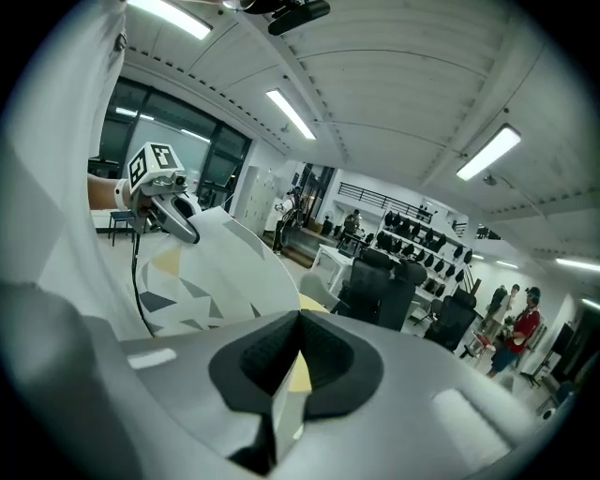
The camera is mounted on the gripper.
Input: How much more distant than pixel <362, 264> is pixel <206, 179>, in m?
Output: Approximately 1.22 metres.
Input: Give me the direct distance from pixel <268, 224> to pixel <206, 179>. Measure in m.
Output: Approximately 2.09 metres.
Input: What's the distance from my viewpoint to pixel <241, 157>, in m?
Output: Approximately 3.30 metres.
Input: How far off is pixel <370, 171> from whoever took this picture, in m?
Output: Approximately 3.08 metres.
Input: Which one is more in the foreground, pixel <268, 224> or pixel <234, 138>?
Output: Pixel <234, 138>.
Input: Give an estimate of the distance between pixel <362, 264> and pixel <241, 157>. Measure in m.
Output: Approximately 3.80 metres.
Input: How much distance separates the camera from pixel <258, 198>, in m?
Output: Approximately 3.46 metres.
